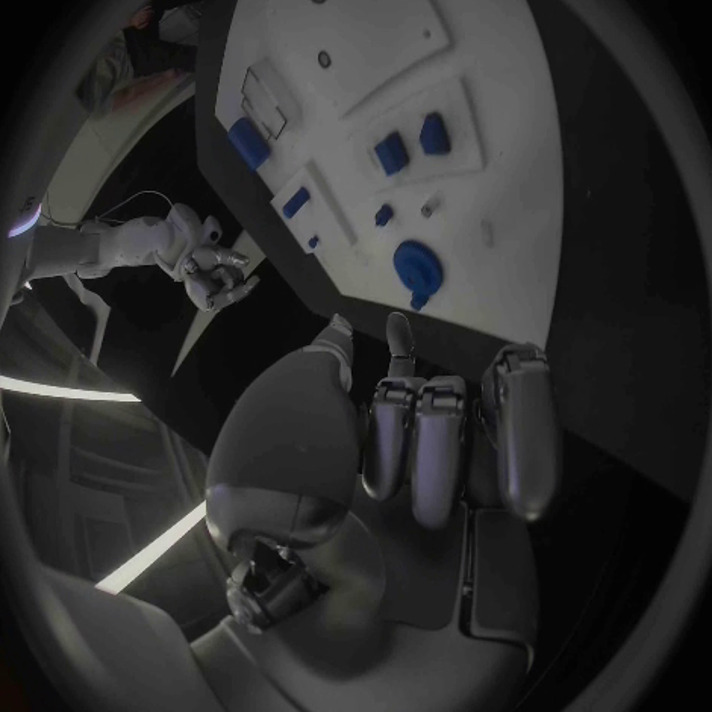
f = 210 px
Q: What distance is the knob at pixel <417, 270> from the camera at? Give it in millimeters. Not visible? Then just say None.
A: 209 millimetres.
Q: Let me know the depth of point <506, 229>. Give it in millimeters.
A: 121 millimetres.
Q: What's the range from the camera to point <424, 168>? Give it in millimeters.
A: 127 millimetres.
